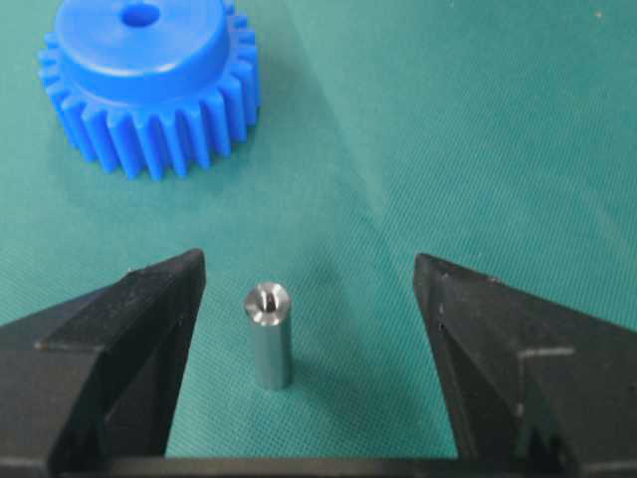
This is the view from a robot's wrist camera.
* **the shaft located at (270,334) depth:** 167 millimetres
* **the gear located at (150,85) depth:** 217 millimetres
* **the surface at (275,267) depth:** 225 millimetres
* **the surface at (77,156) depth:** 249 millimetres
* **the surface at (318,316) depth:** 216 millimetres
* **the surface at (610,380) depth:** 88 millimetres
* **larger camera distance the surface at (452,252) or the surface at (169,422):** The surface at (452,252)
